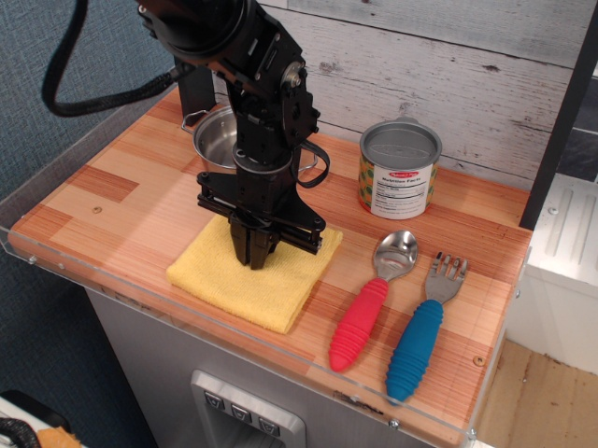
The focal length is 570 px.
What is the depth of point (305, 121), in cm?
36.3
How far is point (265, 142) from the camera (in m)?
0.357
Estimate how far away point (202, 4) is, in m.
0.238
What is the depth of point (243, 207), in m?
0.410
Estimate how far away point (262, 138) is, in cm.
35.6
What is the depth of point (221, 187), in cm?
41.9
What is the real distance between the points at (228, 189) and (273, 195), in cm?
4.2
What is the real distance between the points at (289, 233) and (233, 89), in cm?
11.8
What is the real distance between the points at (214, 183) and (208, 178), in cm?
0.7
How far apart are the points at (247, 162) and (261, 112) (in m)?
0.036
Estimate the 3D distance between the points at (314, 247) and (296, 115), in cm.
10.1
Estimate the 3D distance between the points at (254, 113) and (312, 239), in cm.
10.7
